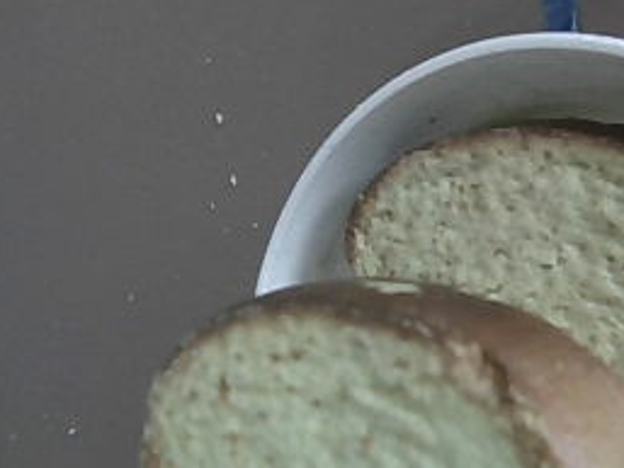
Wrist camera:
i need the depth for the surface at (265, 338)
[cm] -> 16.1 cm.
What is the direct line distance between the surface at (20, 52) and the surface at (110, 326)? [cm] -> 10.7 cm.
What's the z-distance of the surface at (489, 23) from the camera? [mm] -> 264 mm.
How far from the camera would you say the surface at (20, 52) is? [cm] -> 42.8 cm.
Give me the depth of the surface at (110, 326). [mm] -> 407 mm.
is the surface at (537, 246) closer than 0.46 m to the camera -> Yes.
